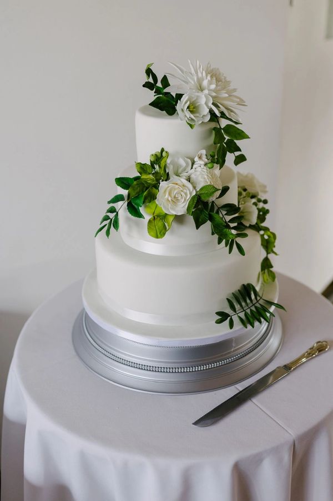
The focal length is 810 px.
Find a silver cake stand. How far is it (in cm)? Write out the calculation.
Location: (162, 355)
Edges: (72, 340), (272, 357)
Size in pixels = sqrt((272 - 72)^2 + (357 - 340)^2) = 201 px
True size: about 34.4 cm
Depth = focal length * true size / size in pixels = 810 * 34.4 / 201 = 138.6 cm
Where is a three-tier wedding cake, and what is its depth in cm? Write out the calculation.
Location: (182, 251)
Edges: (171, 391), (197, 62)
Size in pixels = sqrt((197 - 171)^2 + (391 - 62)^2) = 330 px
True size: about 55.8 cm
Depth = focal length * true size / size in pixels = 810 * 55.8 / 330 = 137.0 cm
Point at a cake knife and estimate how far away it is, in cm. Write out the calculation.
Location: (260, 385)
Edges: (195, 425), (327, 343)
Size in pixels = sqrt((327 - 195)^2 + (425 - 343)^2) = 155 px
True size: about 26.1 cm
Depth = focal length * true size / size in pixels = 810 * 26.1 / 155 = 136.4 cm
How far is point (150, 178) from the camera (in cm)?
131.1
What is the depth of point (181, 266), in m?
1.332
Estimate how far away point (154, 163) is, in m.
1.315
